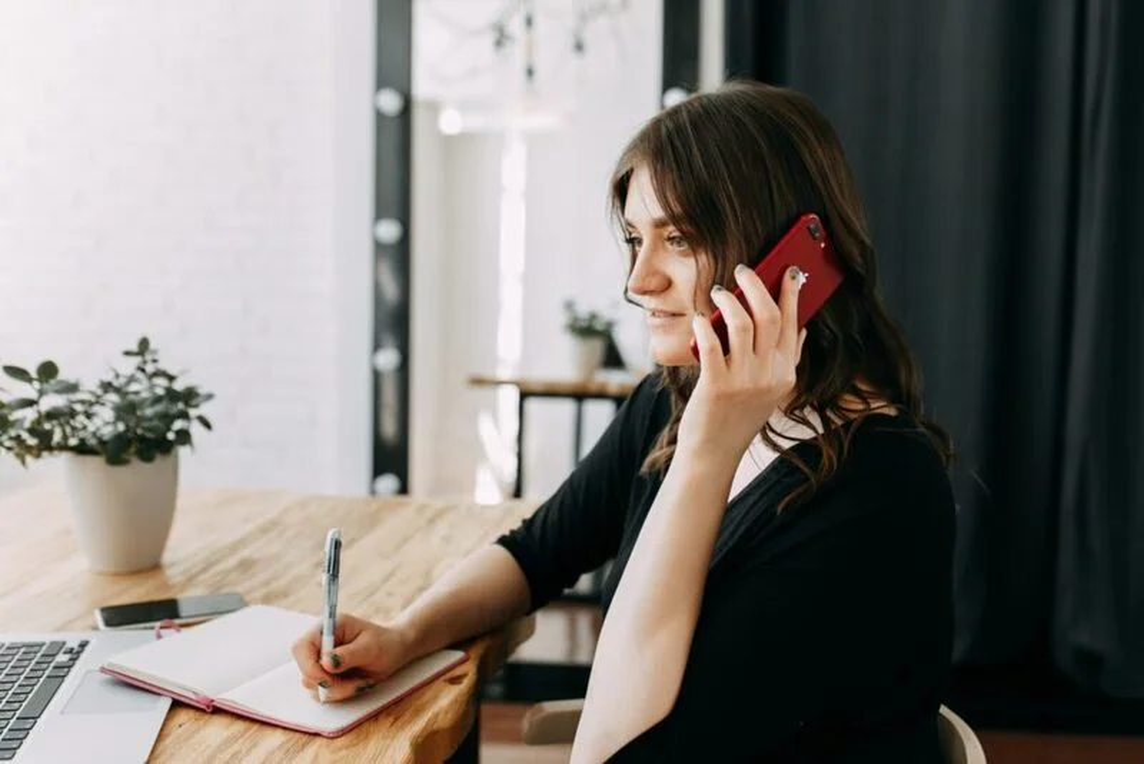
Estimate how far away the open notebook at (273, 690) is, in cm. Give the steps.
Edge pixels: (104, 670), (463, 653)
Physical span ≈ 35.5 cm
Span in the image = √((463 - 104)² + (670 - 653)²) = 359 px
Focal length ≈ 1090 px
Distance = focal length · physical span / span in the image = 1090 · 35.5 / 359 = 107.8 cm
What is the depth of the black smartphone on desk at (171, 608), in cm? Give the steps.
Edge pixels: (96, 620), (246, 603)
Physical span ≈ 17.3 cm
Span in the image = √((246 - 96)² + (620 - 603)²) = 151 px
Distance = focal length · physical span / span in the image = 1090 · 17.3 / 151 = 124.9 cm
